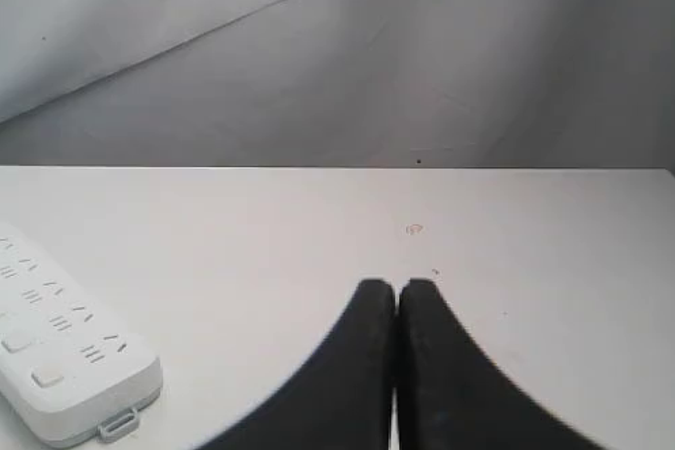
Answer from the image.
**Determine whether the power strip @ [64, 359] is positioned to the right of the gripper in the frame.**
no

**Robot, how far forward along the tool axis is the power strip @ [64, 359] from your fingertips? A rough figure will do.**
roughly 225 mm

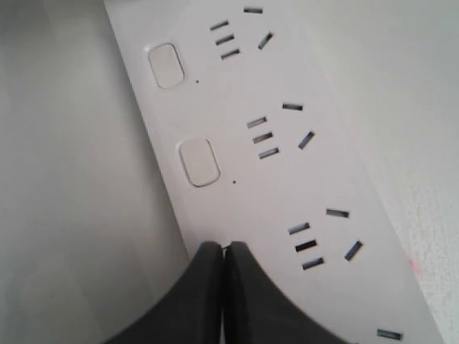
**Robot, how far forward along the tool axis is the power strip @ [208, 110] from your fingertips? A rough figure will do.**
roughly 64 mm

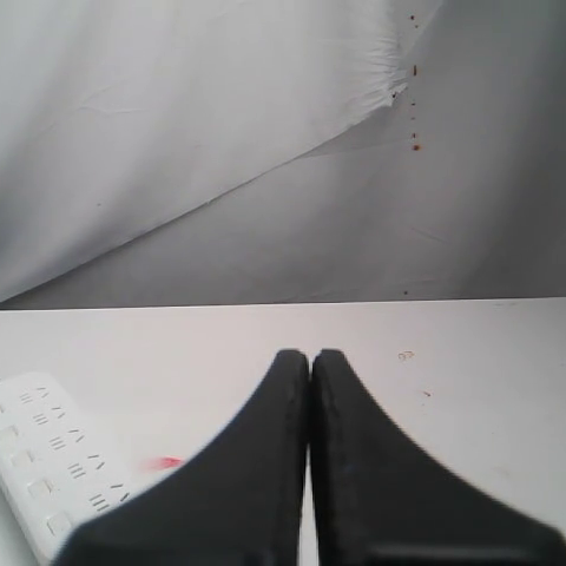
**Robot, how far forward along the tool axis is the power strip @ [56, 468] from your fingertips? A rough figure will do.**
roughly 236 mm

